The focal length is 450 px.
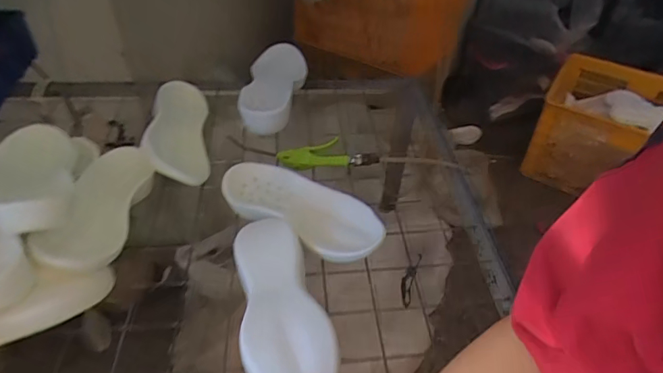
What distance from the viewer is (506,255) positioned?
1688mm

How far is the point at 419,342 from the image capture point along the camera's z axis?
0.916 metres

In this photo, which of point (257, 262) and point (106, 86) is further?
point (106, 86)

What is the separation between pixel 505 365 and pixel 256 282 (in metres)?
0.355

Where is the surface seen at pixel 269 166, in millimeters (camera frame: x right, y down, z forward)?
(-104, -33, 753)

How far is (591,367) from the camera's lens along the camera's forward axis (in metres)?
0.269

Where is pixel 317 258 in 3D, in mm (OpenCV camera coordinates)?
(-20, 104, 651)

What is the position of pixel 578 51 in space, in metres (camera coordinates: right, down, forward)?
(0.986, -0.541, 1.801)

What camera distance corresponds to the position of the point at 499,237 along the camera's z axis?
1635 mm

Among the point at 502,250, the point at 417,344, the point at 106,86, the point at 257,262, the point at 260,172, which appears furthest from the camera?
the point at 502,250

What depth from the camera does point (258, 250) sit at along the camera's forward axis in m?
0.628

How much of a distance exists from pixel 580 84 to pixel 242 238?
1.665m

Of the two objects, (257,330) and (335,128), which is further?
(335,128)

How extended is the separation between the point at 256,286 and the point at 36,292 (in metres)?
0.265

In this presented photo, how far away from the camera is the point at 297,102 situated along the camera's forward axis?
3.658ft

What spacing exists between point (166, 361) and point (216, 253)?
11.28 inches

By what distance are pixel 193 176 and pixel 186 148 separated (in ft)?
0.214

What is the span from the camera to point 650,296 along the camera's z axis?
0.725ft

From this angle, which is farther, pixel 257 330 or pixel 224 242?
pixel 224 242

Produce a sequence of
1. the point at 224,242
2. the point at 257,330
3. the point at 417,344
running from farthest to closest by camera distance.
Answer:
the point at 224,242 > the point at 417,344 > the point at 257,330

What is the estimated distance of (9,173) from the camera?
1.959 ft

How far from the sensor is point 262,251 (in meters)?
0.629

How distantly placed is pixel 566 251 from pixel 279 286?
0.395m
